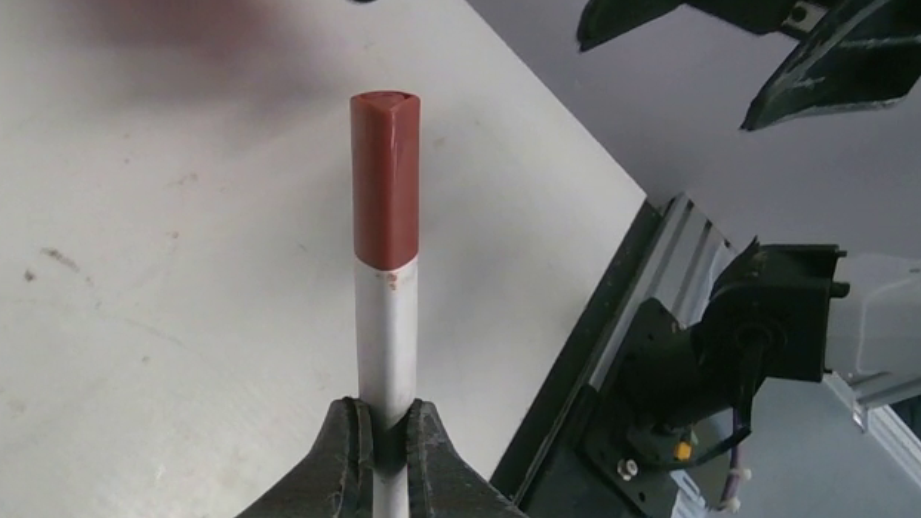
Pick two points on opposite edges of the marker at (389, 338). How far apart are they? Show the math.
Actual size ~ 1.2 cm
Edges: (357, 338), (416, 338)
Apparent size = 416 - 357 = 59 px
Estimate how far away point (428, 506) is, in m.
0.085
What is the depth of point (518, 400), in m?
0.407
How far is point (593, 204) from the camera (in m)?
0.570
